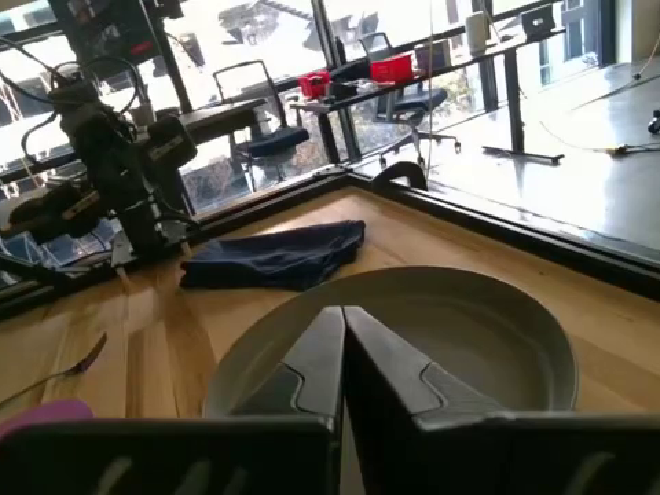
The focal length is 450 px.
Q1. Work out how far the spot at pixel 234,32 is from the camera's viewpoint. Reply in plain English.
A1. From the viewpoint of this photo, the spot at pixel 234,32 is 332.8 cm away.

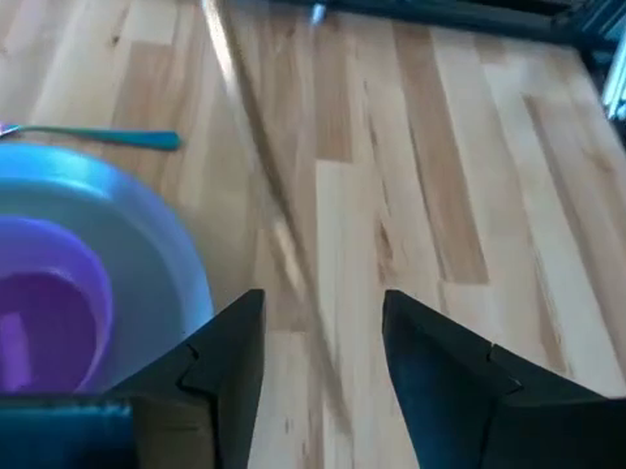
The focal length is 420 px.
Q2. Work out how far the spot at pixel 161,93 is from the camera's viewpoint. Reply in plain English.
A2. From the viewpoint of this photo, the spot at pixel 161,93 is 35.9 cm away.

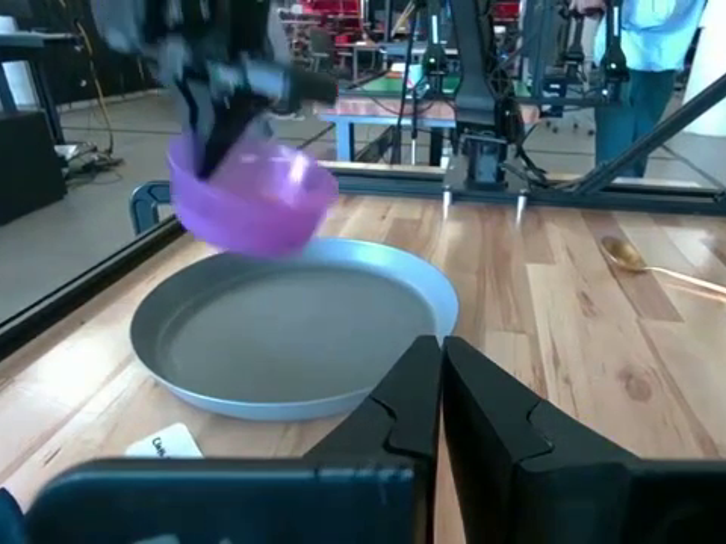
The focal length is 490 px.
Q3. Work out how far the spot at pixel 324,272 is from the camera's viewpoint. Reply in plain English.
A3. From the viewpoint of this photo, the spot at pixel 324,272 is 51.6 cm away.

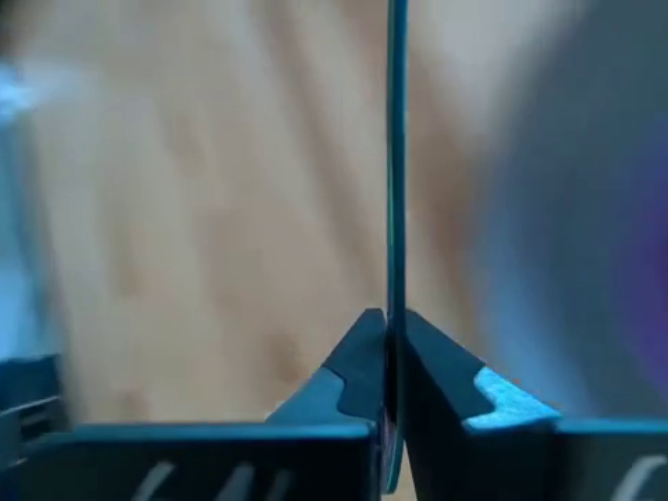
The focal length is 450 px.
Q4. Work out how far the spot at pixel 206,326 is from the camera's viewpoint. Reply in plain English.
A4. From the viewpoint of this photo, the spot at pixel 206,326 is 30.5 cm away.

